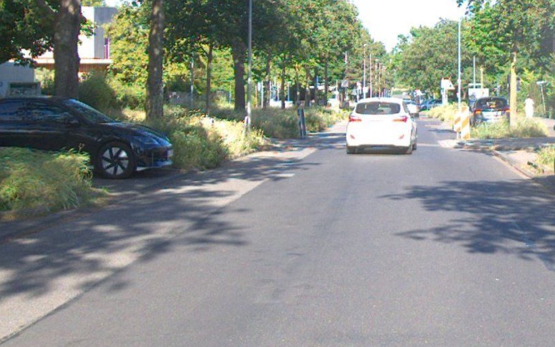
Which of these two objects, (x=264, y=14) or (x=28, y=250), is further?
(x=264, y=14)

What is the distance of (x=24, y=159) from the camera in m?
17.3

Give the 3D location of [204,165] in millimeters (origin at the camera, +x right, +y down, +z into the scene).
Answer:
(-1594, -183, 24611)

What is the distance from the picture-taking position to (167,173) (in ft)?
74.6

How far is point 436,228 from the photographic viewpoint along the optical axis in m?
13.0

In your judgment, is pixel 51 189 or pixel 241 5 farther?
pixel 241 5

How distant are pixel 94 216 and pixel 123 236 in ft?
7.67

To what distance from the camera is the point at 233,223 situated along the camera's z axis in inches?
537

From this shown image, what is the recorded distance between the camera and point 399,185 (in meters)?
18.8

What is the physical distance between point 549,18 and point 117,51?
38925mm

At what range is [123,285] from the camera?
959 cm

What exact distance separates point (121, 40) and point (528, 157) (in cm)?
4910

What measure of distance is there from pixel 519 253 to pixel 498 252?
0.87 ft

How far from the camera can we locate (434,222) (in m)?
13.6

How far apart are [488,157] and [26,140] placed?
38.5ft

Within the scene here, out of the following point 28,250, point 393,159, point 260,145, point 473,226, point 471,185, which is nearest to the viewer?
point 28,250

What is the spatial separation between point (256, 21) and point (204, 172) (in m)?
18.3

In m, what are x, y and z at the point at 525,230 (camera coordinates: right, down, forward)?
(2.98, 0.66, 12.99)

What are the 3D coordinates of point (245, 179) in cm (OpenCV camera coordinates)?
(-60, 10, 2127)

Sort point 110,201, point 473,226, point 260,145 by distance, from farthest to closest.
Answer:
1. point 260,145
2. point 110,201
3. point 473,226

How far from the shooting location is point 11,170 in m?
16.1

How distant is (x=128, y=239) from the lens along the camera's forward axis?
12.6 meters

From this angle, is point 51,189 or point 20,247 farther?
point 51,189
